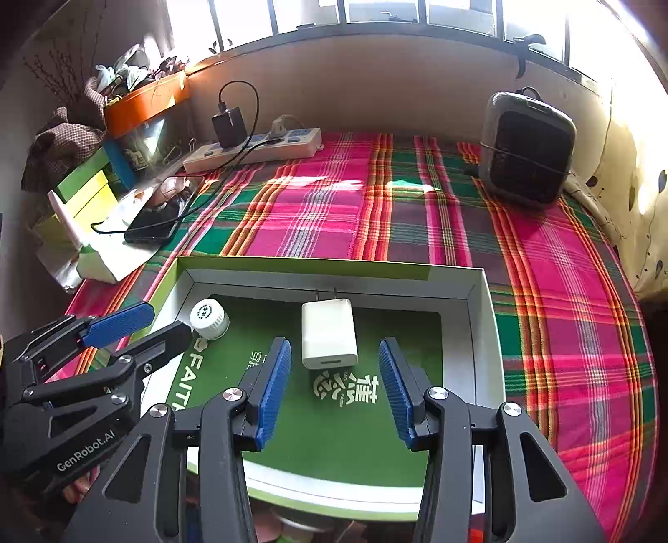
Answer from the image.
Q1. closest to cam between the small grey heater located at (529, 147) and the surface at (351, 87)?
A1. the small grey heater located at (529, 147)

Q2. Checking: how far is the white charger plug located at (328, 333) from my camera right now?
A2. around 148mm

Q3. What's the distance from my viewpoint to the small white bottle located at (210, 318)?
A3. around 166mm

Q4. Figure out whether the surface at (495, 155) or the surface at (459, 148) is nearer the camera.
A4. the surface at (495, 155)

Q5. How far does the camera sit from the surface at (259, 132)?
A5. around 479mm

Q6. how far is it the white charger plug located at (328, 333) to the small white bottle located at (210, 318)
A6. around 86mm

